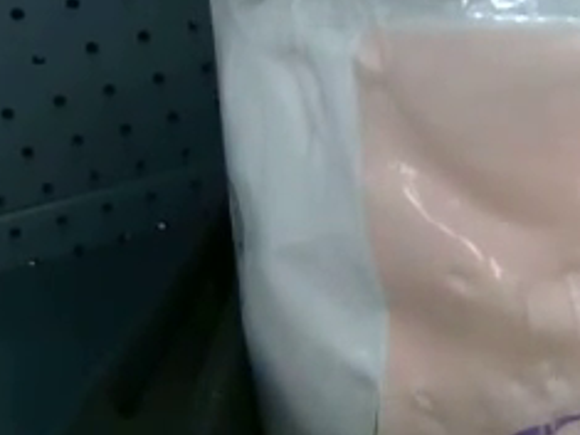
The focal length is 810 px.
Operator: is the camera less than 4 centimeters away from the point at <359, 258>
Robot: Nope.
Operator: What's the distance to the point at <536, 307> from the camera position? [cm]
Robot: 7.0 centimeters.
Operator: How far does the point at <472, 122> lie from the point of view of this shot? [cm]
Robot: 6.5 centimeters.
Operator: Would you say the point at <460, 342> or the point at <102, 206> is farther from the camera?
Robot: The point at <102, 206>.
